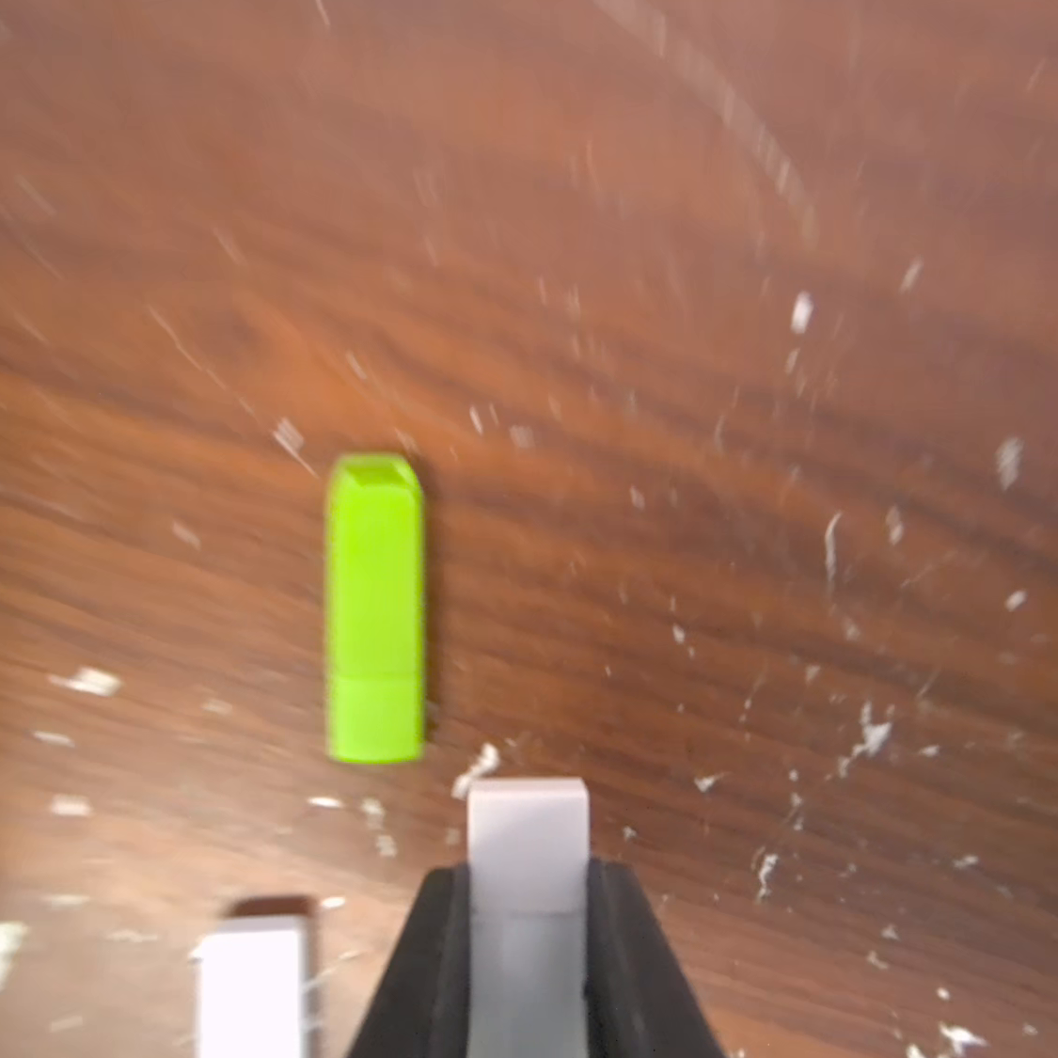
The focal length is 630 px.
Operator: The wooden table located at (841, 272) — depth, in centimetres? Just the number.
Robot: 15.8
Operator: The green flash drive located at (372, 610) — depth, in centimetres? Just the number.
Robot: 13.5
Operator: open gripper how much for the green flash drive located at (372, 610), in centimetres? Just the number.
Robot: 2.2
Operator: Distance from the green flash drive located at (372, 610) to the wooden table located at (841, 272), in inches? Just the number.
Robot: 5.4
